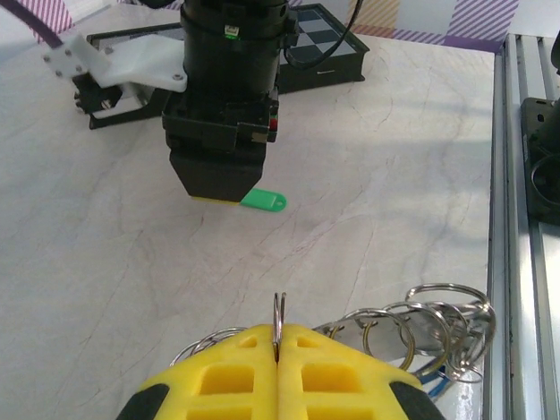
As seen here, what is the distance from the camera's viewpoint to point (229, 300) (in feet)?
0.856

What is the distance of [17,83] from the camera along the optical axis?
1.618 feet

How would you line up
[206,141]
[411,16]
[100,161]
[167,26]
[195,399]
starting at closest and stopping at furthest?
[195,399], [206,141], [100,161], [167,26], [411,16]

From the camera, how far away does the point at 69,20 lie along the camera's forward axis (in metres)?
0.648

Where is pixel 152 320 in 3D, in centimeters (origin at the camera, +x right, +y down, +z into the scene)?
(-9.2, 8.0, 25.1)

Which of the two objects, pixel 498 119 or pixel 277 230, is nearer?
pixel 277 230

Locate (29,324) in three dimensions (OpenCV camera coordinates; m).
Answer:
(-0.183, 0.084, 0.250)

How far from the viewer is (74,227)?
31.1 cm

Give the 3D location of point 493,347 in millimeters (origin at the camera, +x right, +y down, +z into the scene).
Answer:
(143, 92, 235)

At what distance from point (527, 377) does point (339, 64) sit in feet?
1.234

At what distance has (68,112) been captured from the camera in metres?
0.441

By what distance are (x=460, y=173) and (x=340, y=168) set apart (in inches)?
4.64

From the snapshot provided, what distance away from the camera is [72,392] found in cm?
21.9

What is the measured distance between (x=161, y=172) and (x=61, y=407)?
0.218 meters

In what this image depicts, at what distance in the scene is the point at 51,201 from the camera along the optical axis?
334 millimetres

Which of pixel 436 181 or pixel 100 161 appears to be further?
pixel 100 161

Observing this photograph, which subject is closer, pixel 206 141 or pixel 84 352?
pixel 206 141

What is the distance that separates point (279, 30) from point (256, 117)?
0.048 m

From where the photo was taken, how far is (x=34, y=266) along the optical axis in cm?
28.4

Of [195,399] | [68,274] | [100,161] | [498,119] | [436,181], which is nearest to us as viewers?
[195,399]

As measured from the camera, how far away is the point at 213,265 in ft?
0.925

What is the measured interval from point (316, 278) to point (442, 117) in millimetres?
269

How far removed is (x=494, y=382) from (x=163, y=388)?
0.234m
